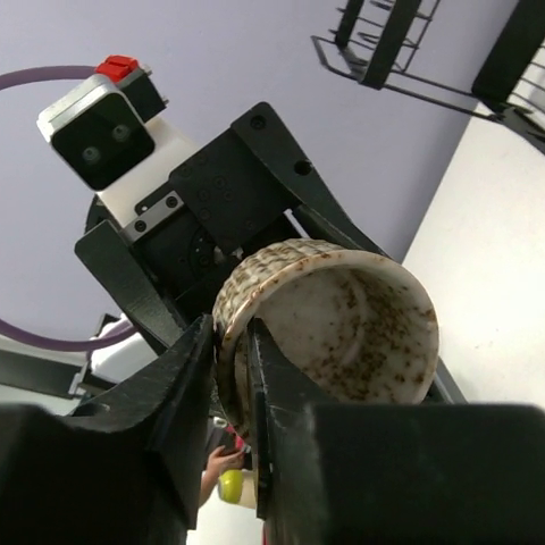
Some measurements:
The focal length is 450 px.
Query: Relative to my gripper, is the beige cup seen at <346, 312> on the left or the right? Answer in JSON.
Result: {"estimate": "right"}
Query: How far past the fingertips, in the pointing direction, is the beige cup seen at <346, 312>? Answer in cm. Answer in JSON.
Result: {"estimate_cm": 1.7}
